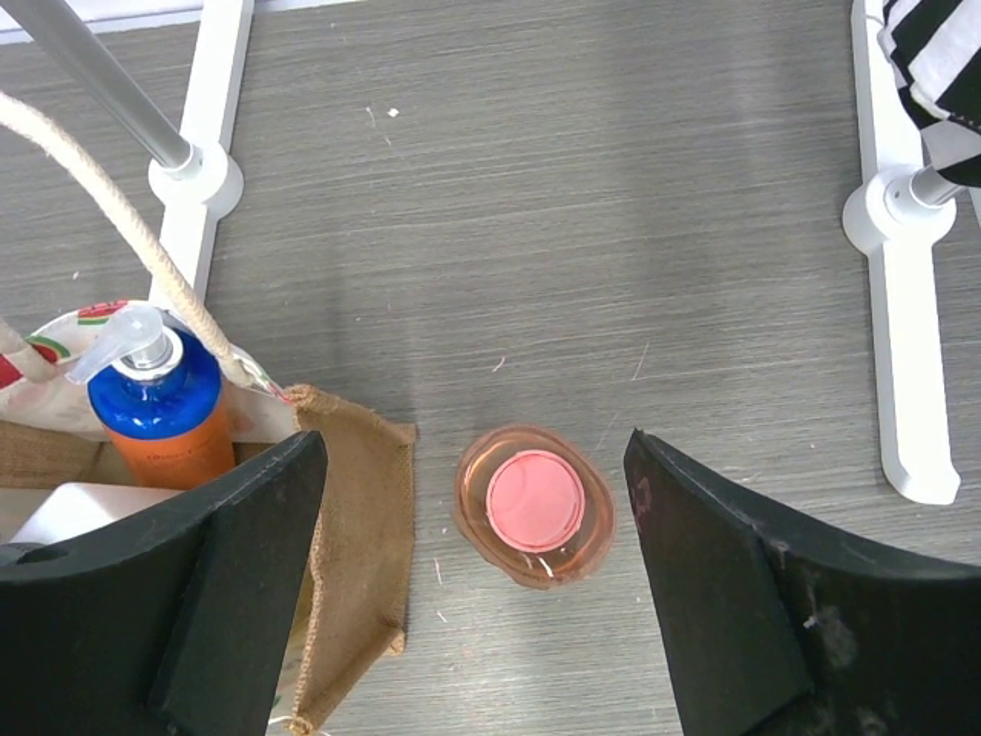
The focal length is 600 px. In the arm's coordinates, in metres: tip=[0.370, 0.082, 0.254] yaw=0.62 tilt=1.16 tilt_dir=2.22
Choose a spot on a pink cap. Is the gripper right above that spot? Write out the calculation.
Pink cap: at (537, 497)
Where the gripper would land: (489, 477)
Gap right in the image ≈ 0.017 m
Gap up in the image ≈ -0.007 m
Image right, in the arm's axes = (cos(yaw), sin(yaw)) = (cos(0.62), sin(0.62)) = (0.814, 0.581)
Image up, in the arm's axes = (-sin(yaw), cos(yaw)) = (-0.581, 0.814)
Move = gap right × image right + gap up × image up = 0.017 × (0.814, 0.581) + (-0.007) × (-0.581, 0.814) = (0.018, 0.004) m
Target = tip + move = (0.370, 0.082) + (0.018, 0.004) = (0.388, 0.086) m
Distance to move = √(0.018² + 0.004²) = 0.018 m
Lined up (within 0.02 m)? 0.018 < 0.02, so yes
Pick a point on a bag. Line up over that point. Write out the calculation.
Bag: at (348, 620)
Where the gripper would land: (489, 477)
Gap right in the image ≈ -0.068 m
Gap up in the image ≈ -0.055 m
Image right, in the arm's axes = (cos(yaw), sin(yaw)) = (cos(0.62), sin(0.62)) = (0.814, 0.581)
Image up, in the arm's axes = (-sin(yaw), cos(yaw)) = (-0.581, 0.814)
Move = gap right × image right + gap up × image up = -0.068 × (0.814, 0.581) + (-0.055) × (-0.581, 0.814) = (-0.023, -0.084) m
Target = tip + move = (0.370, 0.082) + (-0.023, -0.084) = (0.347, -0.002) m
Distance to move = √((-0.023)² + (-0.084)²) = 0.087 m
Already lined up (within 0.02 m)? 0.087 ≥ 0.02, so no
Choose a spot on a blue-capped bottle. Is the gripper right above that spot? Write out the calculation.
Blue-capped bottle: at (150, 376)
Where the gripper would land: (489, 477)
Gap right in the image ≈ -0.145 m
Gap up in the image ≈ 0.046 m
Image right, in the arm's axes = (cos(yaw), sin(yaw)) = (cos(0.62), sin(0.62)) = (0.814, 0.581)
Image up, in the arm's axes = (-sin(yaw), cos(yaw)) = (-0.581, 0.814)
Move = gap right × image right + gap up × image up = -0.145 × (0.814, 0.581) + 0.046 × (-0.581, 0.814) = (-0.145, -0.047) m
Target = tip + move = (0.370, 0.082) + (-0.145, -0.047) = (0.225, 0.035) m
Distance to move = √((-0.145)² + (-0.047)²) = 0.152 m
Lined up (within 0.02 m)? 0.152 ≥ 0.02, so no
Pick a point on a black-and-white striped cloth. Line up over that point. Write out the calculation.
Black-and-white striped cloth: at (931, 37)
Where the gripper would land: (489, 477)
Gap right in the image ≈ 0.167 m
Gap up in the image ≈ 0.158 m
Image right, in the arm's axes = (cos(yaw), sin(yaw)) = (cos(0.62), sin(0.62)) = (0.814, 0.581)
Image up, in the arm's axes = (-sin(yaw), cos(yaw)) = (-0.581, 0.814)
Move = gap right × image right + gap up × image up = 0.167 × (0.814, 0.581) + 0.158 × (-0.581, 0.814) = (0.044, 0.226) m
Target = tip + move = (0.370, 0.082) + (0.044, 0.226) = (0.414, 0.308) m
Distance to move = √(0.044² + 0.226²) = 0.230 m
Already lined up (within 0.02 m)? 0.230 ≥ 0.02, so no
